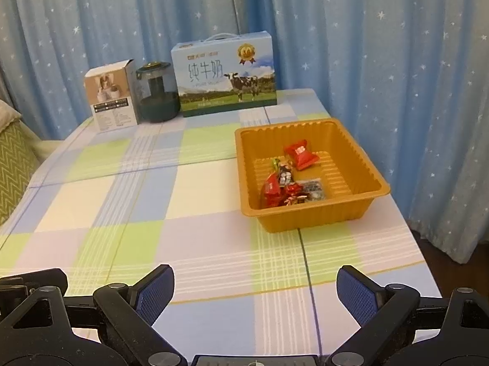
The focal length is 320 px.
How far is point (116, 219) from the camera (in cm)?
53.4
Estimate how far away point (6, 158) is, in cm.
111.5
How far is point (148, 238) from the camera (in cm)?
48.7
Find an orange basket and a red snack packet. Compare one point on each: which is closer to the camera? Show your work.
Orange basket: at (350, 180), depth ~ 53.8 cm
Red snack packet: at (299, 153), depth ~ 60.1 cm
Depths: 53.8 < 60.1
Closer: orange basket
